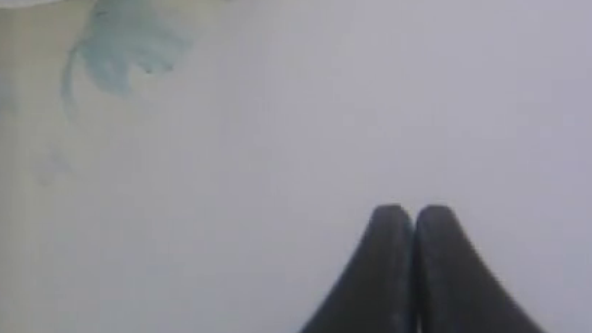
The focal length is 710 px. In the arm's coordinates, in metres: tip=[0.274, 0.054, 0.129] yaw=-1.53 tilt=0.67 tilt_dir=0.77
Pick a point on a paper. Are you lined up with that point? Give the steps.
Paper: pixel (517, 32)
Going straight down, the gripper lands at: (568, 222)
Gap right in the picture: about -0.016 m
Gap up in the picture: about 0.061 m
Picture right, in the arm's axes = (cos(yaw), sin(yaw)) = (cos(-1.53), sin(-1.53)) = (0.041, -0.999)
Picture up, in the arm's axes = (-sin(yaw), cos(yaw)) = (0.999, 0.041)
Move = gap right * picture right + gap up * picture up = -0.016 * (0.041, -0.999) + 0.061 * (0.999, 0.041) = (0.060, 0.018) m
Target = tip + move = (0.274, 0.054) + (0.060, 0.018) = (0.334, 0.072) m
Distance to move = sqrt(0.060^2 + 0.018^2) = 0.063 m
Lined up (within 0.02 m)? 0.063 >= 0.02, so no
